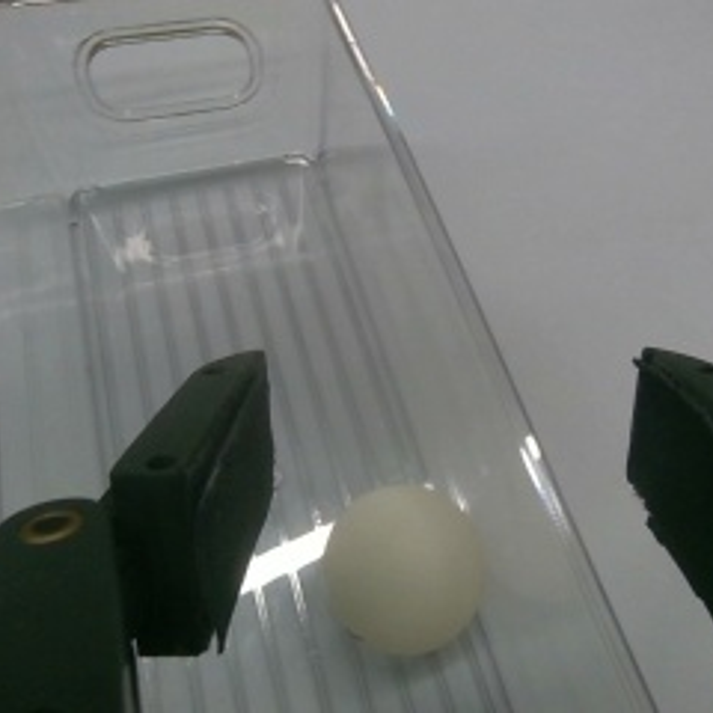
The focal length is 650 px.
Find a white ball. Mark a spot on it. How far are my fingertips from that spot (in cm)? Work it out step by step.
Where the fingertips would meet: at (444, 399), depth ≈ 11.4 cm
White ball: at (402, 568), depth ≈ 14.5 cm
Forward = object depth − fingertip depth = 14.5 − 11.4 = 3.1 cm
Right of the fingertips ≈ -0.7 cm
Down from the fingertips ≈ 4.0 cm
Total distance = √(forward² + right² + down²) = √(3.1² + (-0.7)² + 4.0²) = 5.1 cm
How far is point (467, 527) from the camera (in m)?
0.154
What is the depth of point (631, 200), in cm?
26.1
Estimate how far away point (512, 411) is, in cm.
21.2
